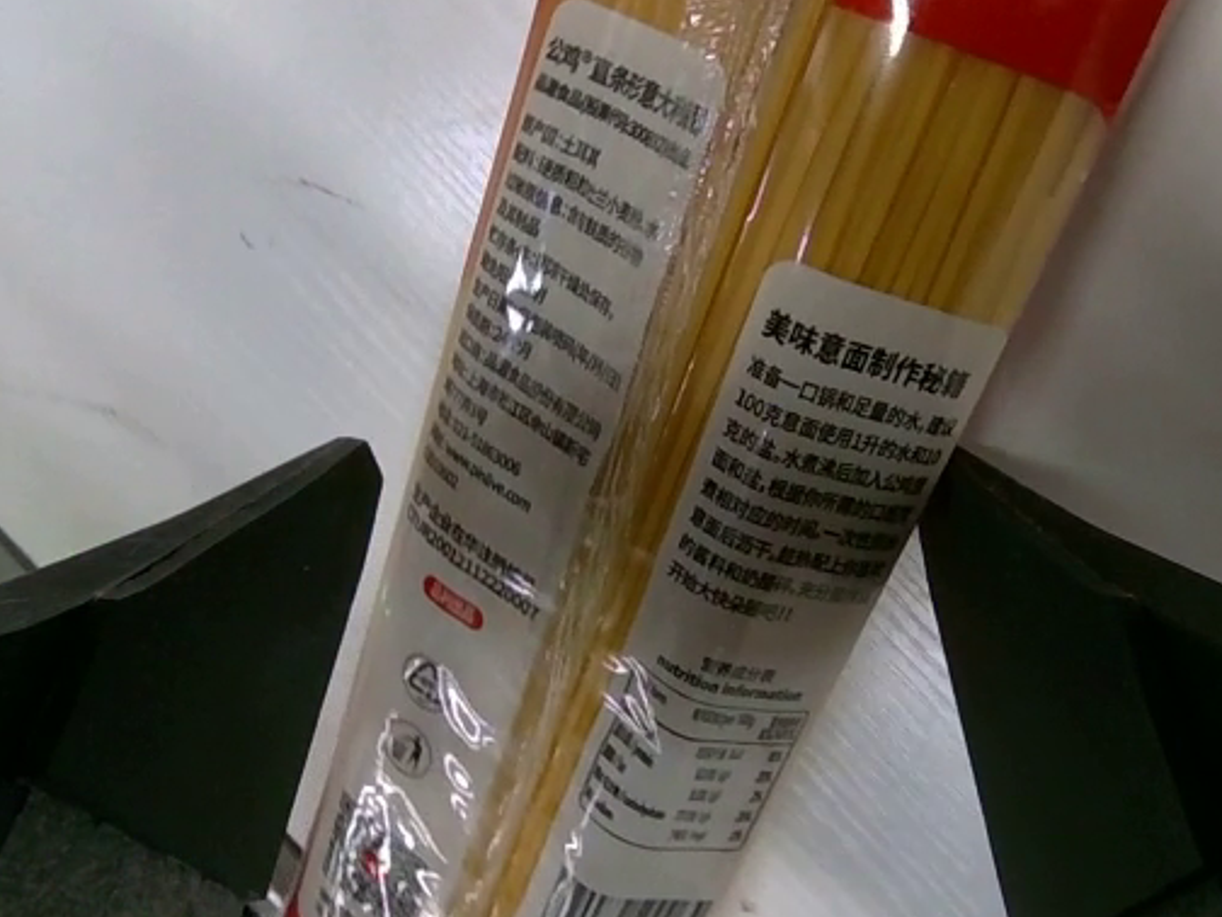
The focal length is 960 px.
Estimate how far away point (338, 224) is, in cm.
17.1
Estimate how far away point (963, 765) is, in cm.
15.9
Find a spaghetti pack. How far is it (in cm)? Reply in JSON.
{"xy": [854, 8], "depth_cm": 10.5}
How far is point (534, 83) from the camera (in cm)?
12.3
